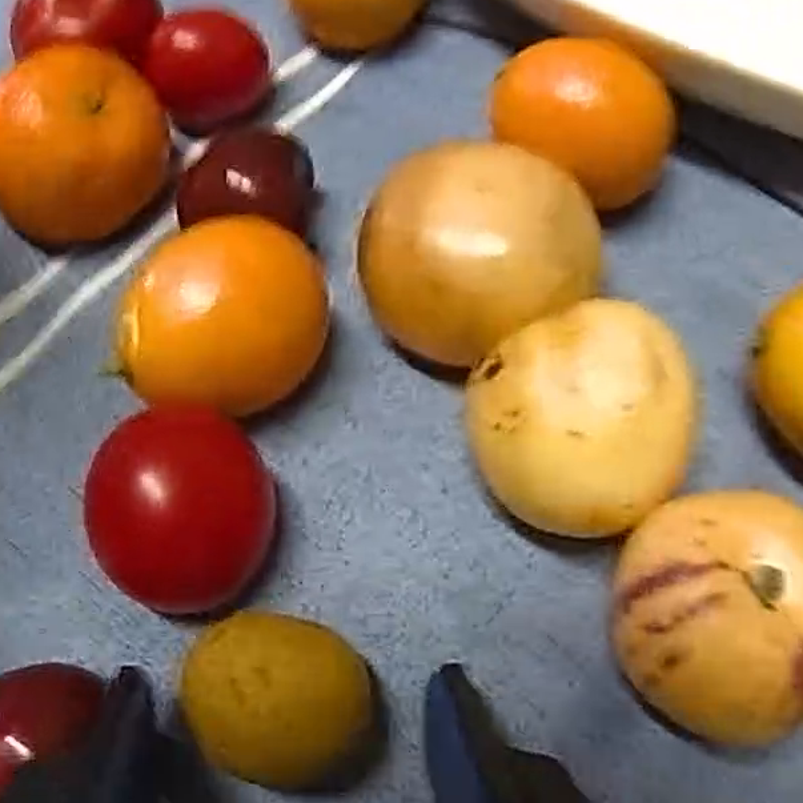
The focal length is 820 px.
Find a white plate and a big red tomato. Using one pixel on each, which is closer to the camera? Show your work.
White plate: at (750, 17), depth ≈ 17.7 cm
Big red tomato: at (180, 505), depth ≈ 12.3 cm
Comparison: 12.3 < 17.7
Answer: big red tomato
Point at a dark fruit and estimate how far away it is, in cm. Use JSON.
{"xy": [261, 175], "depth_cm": 15.3}
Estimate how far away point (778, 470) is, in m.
0.135
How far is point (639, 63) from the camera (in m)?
0.142
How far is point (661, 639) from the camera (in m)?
0.105
